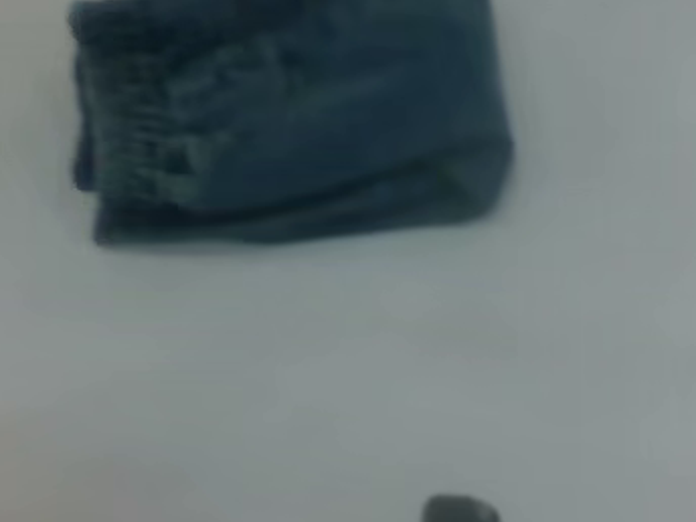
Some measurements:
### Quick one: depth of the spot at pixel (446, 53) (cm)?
About 74 centimetres from the camera.

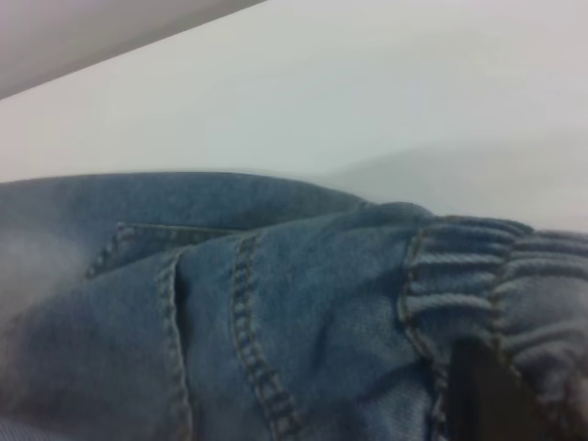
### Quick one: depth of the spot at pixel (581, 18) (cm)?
About 24 centimetres from the camera.

